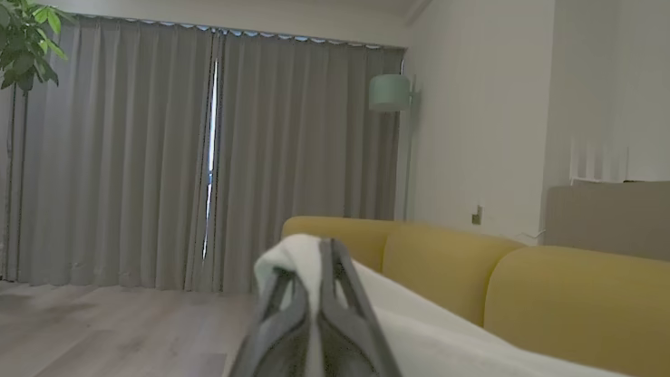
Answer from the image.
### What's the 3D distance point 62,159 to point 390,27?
2.72 m.

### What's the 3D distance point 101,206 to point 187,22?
1.54 m.

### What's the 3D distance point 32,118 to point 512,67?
3.23 m.

